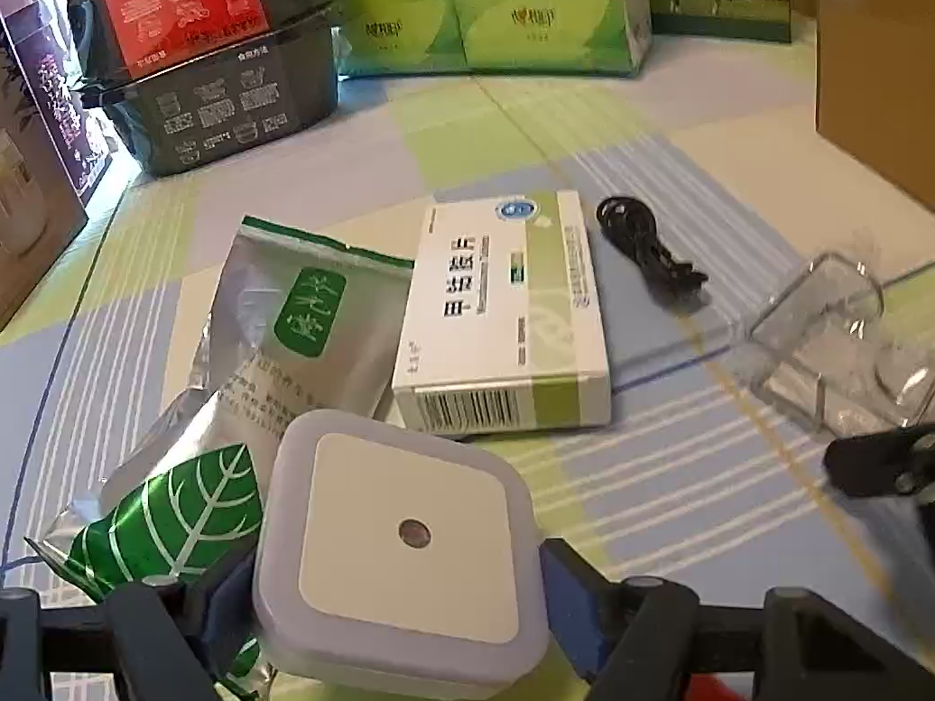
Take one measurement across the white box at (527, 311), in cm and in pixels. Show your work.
Physical size ≈ 7.0 cm
Edge pixels: (404, 320), (597, 306)
Size in pixels = √((597 - 404)² + (320 - 306)²) = 194 px
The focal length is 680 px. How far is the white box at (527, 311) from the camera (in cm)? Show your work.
Distance = focal length × physical size / size in pixels = 680 × 7.0 / 194 = 24.5 cm
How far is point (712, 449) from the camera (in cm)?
20.6
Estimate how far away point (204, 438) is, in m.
0.197
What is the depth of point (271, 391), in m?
0.210
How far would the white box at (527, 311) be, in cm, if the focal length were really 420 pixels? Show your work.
Distance = focal length × physical size / size in pixels = 420 × 7.0 / 194 = 15.2 cm
